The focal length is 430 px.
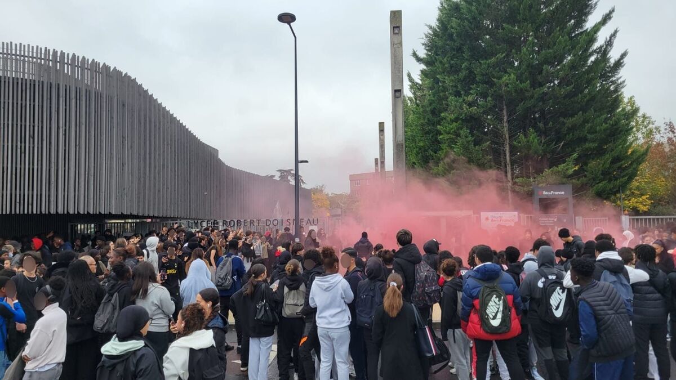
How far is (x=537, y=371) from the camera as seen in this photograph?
6125 millimetres

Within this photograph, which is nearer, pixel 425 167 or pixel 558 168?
pixel 558 168

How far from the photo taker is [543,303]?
516 cm

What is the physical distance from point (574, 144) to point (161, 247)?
72.8 feet

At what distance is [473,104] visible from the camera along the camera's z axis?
974 inches

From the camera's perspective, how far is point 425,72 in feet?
92.2

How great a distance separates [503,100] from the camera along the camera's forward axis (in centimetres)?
2398

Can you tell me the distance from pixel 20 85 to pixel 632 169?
27511 millimetres

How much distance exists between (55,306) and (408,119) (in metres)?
32.7

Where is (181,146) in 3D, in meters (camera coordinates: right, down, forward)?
(-8.73, -2.46, 23.89)

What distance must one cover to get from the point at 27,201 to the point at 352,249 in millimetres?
11634

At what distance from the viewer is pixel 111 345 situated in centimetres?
313

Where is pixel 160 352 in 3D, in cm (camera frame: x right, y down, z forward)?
(-210, 192, 506)

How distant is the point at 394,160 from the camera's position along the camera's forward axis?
18.9 metres

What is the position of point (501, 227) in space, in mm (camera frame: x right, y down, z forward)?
(6716, 1526, 17547)

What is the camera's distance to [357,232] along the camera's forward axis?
22547mm

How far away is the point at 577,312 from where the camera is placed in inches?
198

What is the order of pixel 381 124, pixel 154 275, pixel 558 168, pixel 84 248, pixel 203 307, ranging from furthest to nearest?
pixel 381 124 → pixel 558 168 → pixel 84 248 → pixel 154 275 → pixel 203 307

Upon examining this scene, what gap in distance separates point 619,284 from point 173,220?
23945 mm

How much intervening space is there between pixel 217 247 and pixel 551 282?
682cm

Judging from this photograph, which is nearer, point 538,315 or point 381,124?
point 538,315

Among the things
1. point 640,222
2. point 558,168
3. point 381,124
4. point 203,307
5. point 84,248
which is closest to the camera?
point 203,307

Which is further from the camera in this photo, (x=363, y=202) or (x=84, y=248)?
(x=363, y=202)
